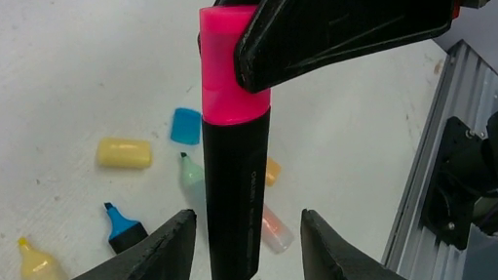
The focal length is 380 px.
Under the convention that brightness falls off with distance from the lens in a depth image, which object shows up more brightly, the pink cap seen at (229, 104) or the blue cap seen at (187, 119)?

The pink cap

If a function returns true when its first argument is farther from the camera, does `check(the blue cap seen at (187, 119), the pink cap seen at (229, 104))` return true?

Yes

